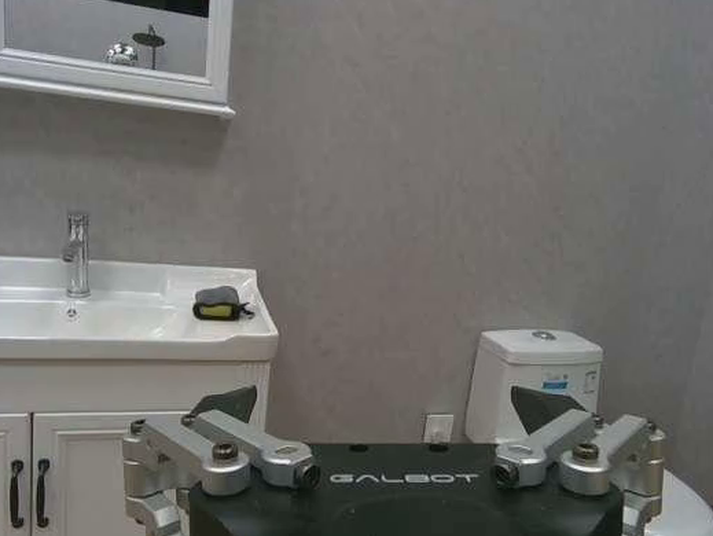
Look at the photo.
Between the spot at (232, 14) and the spot at (359, 307), how much farther out is the latter in metres? A rough figure will do. Reply in plain English. Seen from the camera, the spot at (359, 307) lies further off than the spot at (232, 14) by about 0.2 m.
From the spot at (712, 29), how far is the spot at (232, 14) in metres? A rough figure will do. Reply in plain English. The actual distance between the spot at (712, 29) and the spot at (232, 14) is close to 1.5 m.
How much farther from the camera is the spot at (675, 407) than the spot at (29, 123) in metres? A rough figure will do. Reply in plain English. The additional distance from the camera to the spot at (675, 407), beyond the spot at (29, 123), is 0.7 m.
Checking: how far is the spot at (712, 29) from my camera right now in metres? A rough figure will do. Reply in plain English. The spot at (712, 29) lies at roughly 1.6 m from the camera.
What is the distance between the camera and the spot at (594, 24) in metres? A rough figure will do. Reply in plain English. In camera coordinates, the spot at (594, 24) has a depth of 1.5 m.
The spot at (331, 6) — depth in metres? A rough figure will do. Reply in plain English. The distance between the camera and the spot at (331, 6) comes out to 1.3 m.
Not the pixel distance, the real one: how far is the spot at (331, 6) from the spot at (29, 123) in metres? A rough figure will do. Reply in plain English. The segment joining the spot at (331, 6) and the spot at (29, 123) has a length of 0.8 m.
Taking depth into account, what's the distance between the spot at (359, 307) and the spot at (675, 407) in metres? A rough figure will do. Reply in plain English. The vector from the spot at (359, 307) to the spot at (675, 407) has a length of 1.3 m.
